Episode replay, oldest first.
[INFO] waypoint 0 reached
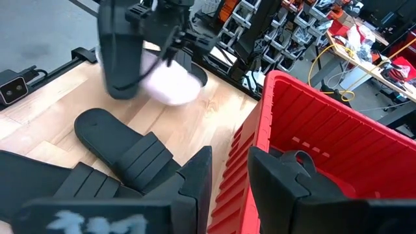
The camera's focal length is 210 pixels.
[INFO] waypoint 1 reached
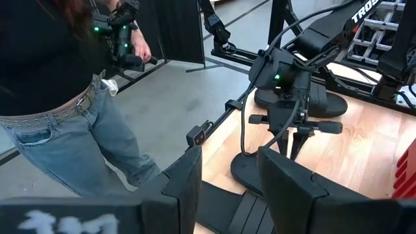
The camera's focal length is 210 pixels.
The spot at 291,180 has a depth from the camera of 7 cm.
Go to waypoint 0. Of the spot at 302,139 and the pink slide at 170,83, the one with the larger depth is the spot at 302,139.
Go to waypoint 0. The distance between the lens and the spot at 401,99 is 365 cm.
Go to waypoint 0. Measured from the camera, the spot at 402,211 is 3 cm away.
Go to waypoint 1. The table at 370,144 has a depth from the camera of 54 cm.
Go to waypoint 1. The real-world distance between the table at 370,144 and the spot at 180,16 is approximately 219 cm.
